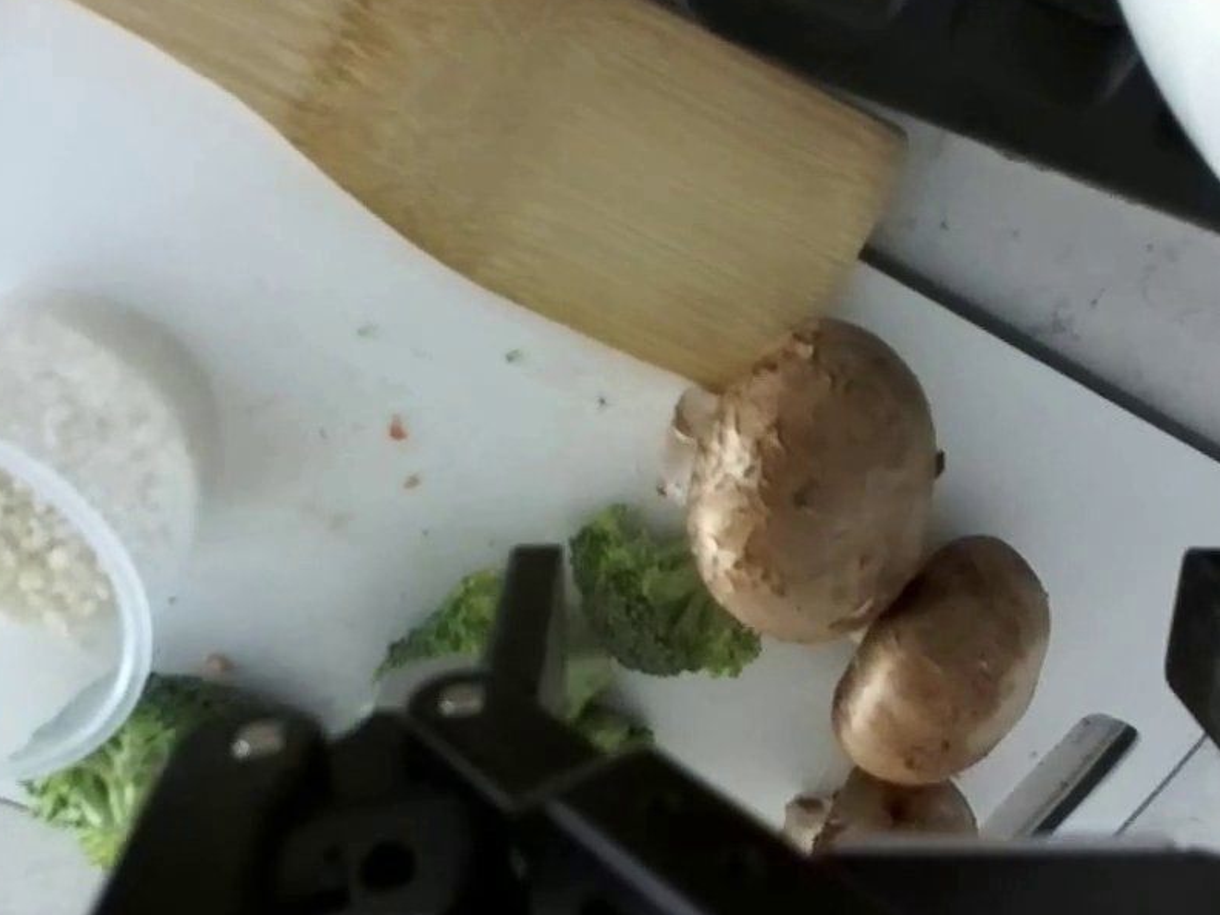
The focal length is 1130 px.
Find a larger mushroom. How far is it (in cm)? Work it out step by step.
Location: (818, 438)
Endpoints: (800, 641), (823, 320)
Size in the image = sqrt((823 - 800)^2 + (641 - 320)^2) = 322 px
Real size ≈ 5.7 cm
Distance from the camera = focal length * real size / size in the image = 1130 * 5.7 / 322 = 20.0 cm
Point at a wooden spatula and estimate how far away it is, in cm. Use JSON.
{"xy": [613, 168], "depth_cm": 19.9}
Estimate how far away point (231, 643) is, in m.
0.249
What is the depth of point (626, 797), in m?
0.093
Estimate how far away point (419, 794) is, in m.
0.112
